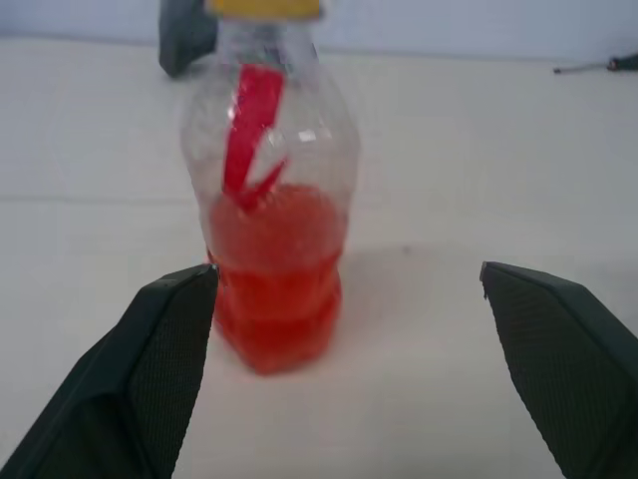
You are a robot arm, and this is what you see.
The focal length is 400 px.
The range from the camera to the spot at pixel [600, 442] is 6 centimeters.
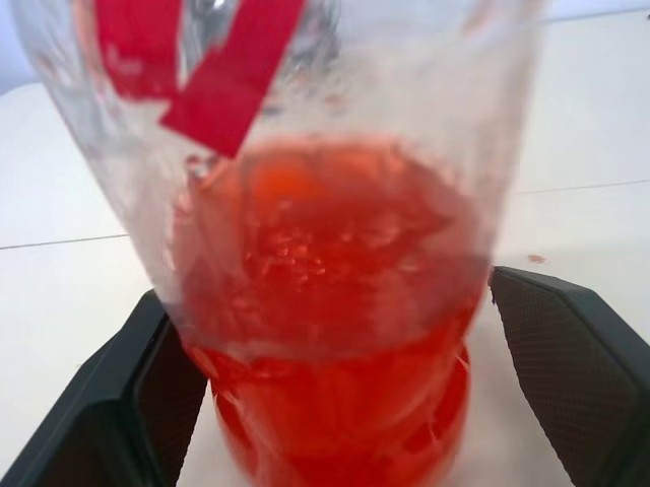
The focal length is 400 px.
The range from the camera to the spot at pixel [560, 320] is 7 centimeters.
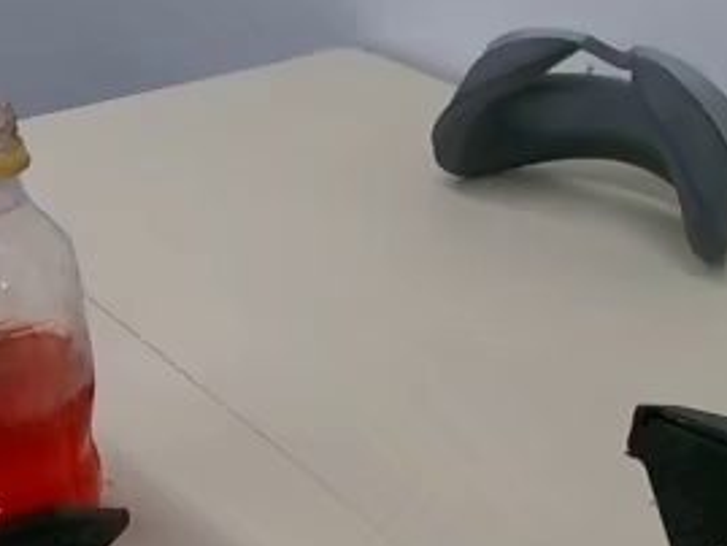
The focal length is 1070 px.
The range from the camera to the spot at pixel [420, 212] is 63 centimeters.
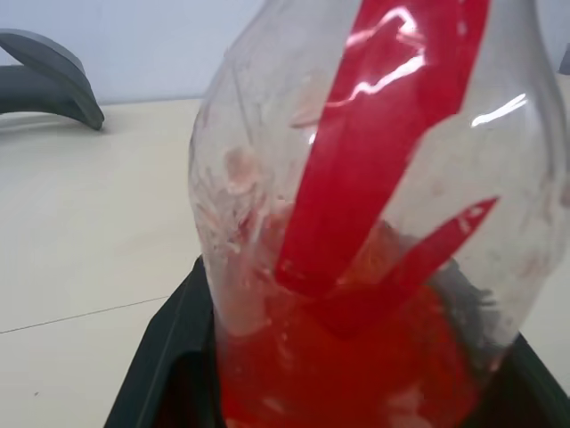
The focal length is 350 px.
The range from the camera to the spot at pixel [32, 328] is 16 centimeters.
